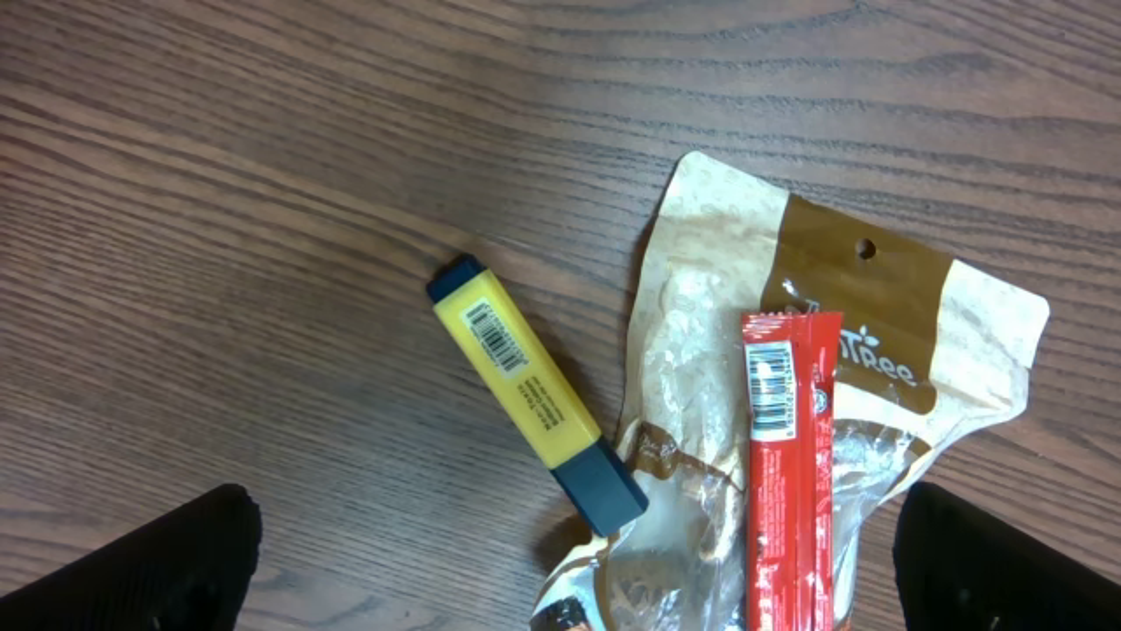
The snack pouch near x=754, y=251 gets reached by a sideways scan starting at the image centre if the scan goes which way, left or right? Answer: right
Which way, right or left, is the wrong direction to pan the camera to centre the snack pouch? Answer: left
